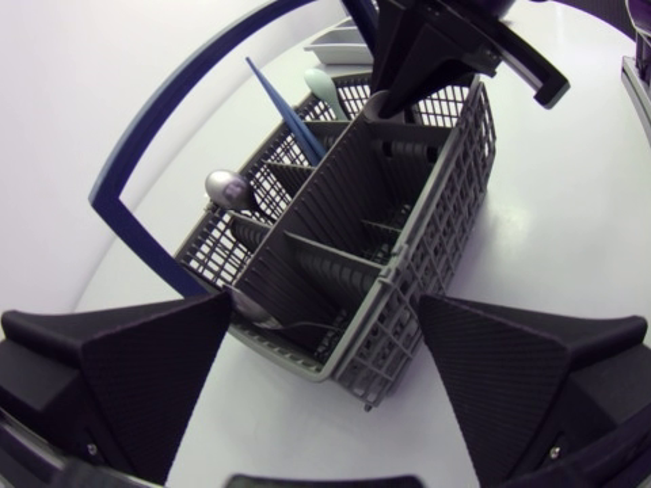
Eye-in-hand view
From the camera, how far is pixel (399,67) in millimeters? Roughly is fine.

168

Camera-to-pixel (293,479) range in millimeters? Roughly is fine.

188

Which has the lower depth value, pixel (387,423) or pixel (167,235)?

pixel (387,423)

